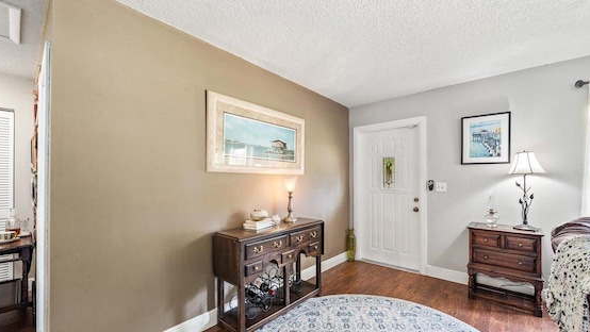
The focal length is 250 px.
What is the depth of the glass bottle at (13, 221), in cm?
231.2
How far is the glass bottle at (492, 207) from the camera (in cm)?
274.0
